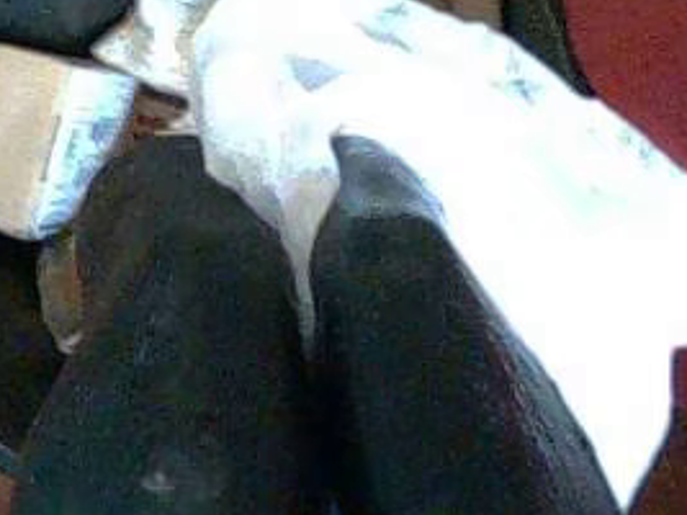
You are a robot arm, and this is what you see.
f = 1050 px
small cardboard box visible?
yes
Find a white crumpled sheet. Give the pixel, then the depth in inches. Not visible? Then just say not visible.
[492, 155], 5 in
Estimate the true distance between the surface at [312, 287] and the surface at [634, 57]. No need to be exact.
11 in
